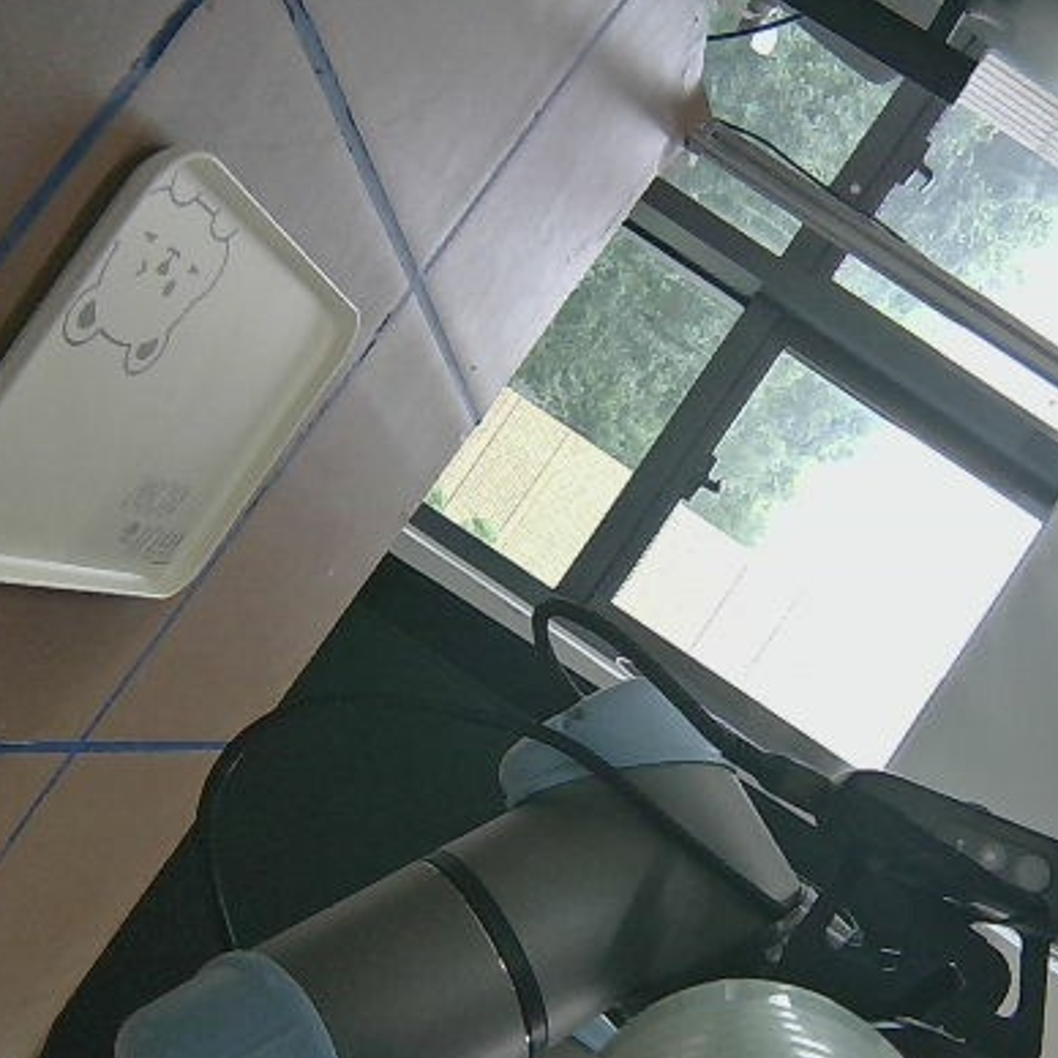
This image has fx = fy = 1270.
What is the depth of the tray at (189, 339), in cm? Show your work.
Physical size ≈ 22.4 cm
Opposite edges: (18, 583), (272, 222)
Size in the image = √((272 − 18)² + (583 − 222)²) = 441 px
Depth = focal length × physical size / size in the image = 1270 × 22.4 / 441 = 64.5 cm
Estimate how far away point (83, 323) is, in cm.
56.3
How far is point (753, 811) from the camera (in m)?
0.415
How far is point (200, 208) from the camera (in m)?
0.592
